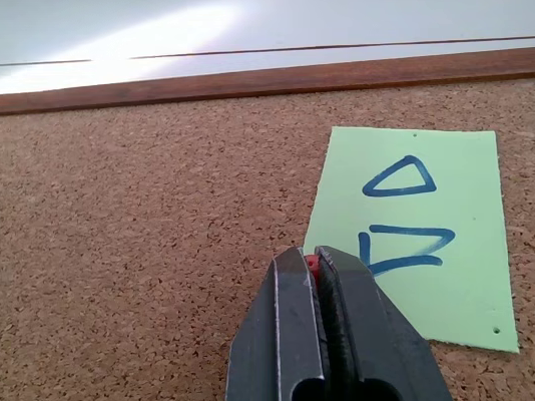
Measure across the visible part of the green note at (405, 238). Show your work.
Actual size ≈ 5.3 cm
Opposite edges: (306, 236), (505, 241)
Size in the image = √((505 − 306)² + (241 − 236)²) = 199 px
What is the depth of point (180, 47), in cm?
23.4
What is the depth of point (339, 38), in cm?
20.9
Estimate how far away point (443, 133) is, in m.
0.134
